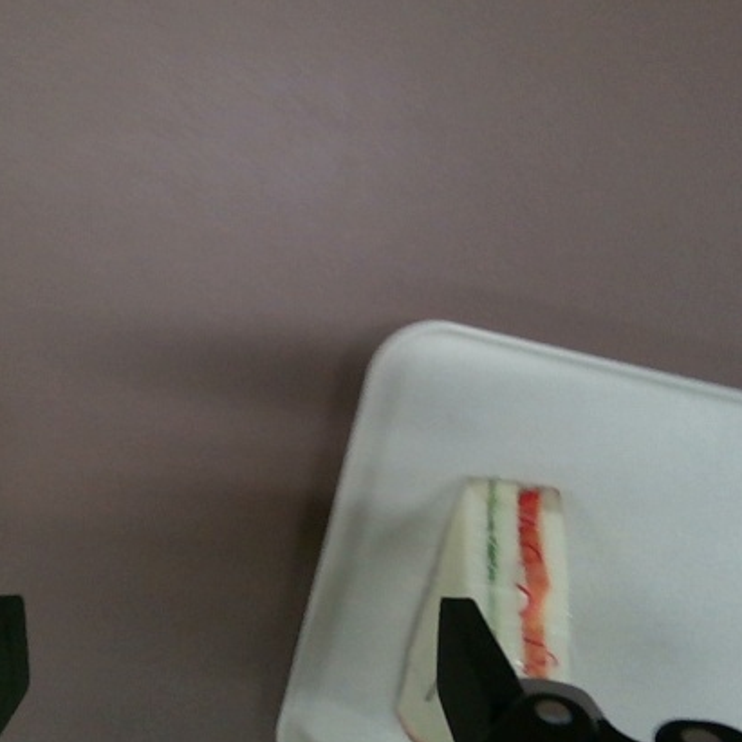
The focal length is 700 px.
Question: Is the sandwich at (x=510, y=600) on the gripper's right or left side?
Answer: Should be right.

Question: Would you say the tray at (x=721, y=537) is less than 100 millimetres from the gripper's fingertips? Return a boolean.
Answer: false

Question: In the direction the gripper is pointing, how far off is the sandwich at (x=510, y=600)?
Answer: About 152 millimetres, forward only.

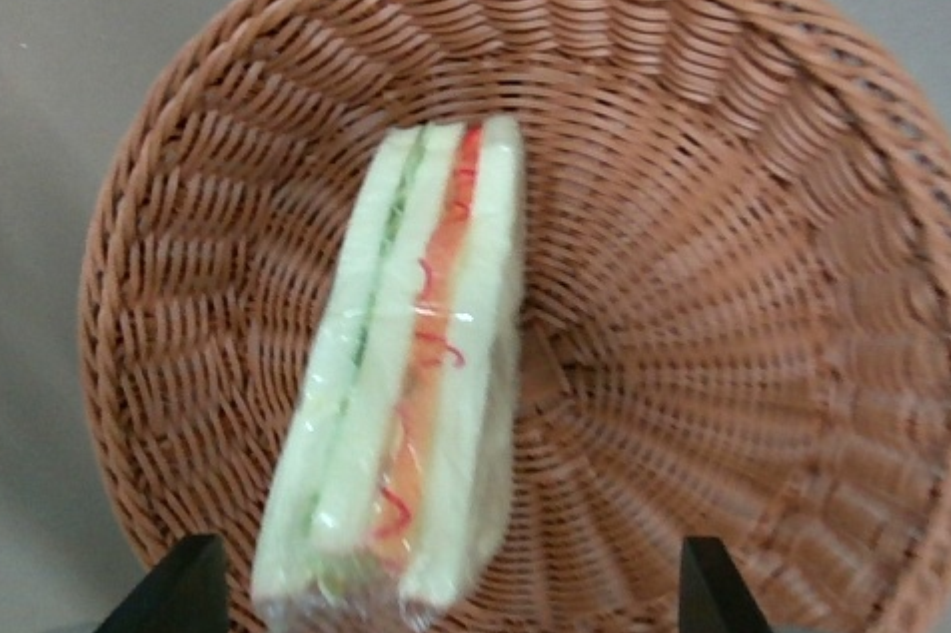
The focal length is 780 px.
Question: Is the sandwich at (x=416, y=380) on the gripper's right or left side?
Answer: Should be left.

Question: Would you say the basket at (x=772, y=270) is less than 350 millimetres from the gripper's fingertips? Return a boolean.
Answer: true

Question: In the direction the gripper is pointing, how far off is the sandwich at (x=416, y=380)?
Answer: About 42 millimetres, forward only.

